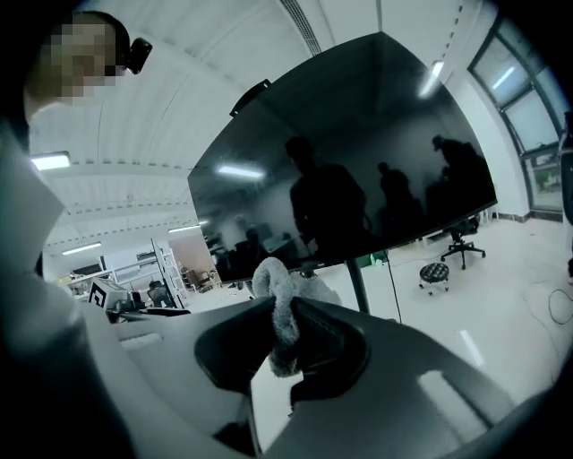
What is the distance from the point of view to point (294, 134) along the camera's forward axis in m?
0.382

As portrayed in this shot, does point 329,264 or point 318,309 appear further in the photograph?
point 329,264

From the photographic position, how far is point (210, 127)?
156.7cm

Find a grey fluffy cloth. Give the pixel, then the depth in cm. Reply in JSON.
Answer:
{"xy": [285, 305], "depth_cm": 9.1}

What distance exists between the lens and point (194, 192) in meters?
0.710

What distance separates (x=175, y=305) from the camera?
53.61 inches

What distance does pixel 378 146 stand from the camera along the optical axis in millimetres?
285

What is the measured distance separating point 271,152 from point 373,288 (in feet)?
6.839

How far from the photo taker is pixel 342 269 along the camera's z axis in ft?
9.079

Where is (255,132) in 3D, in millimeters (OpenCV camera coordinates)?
(-124, -380, 446)

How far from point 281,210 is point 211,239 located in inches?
19.04

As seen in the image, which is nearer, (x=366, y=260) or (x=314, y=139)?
(x=314, y=139)

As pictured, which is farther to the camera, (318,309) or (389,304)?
(389,304)

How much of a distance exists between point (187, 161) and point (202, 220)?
2.205 m

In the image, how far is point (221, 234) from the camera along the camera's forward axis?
0.640 m

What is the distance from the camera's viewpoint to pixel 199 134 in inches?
61.83

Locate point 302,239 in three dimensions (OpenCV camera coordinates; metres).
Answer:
(0.047, 0.029, 0.441)

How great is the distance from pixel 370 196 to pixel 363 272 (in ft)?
7.781
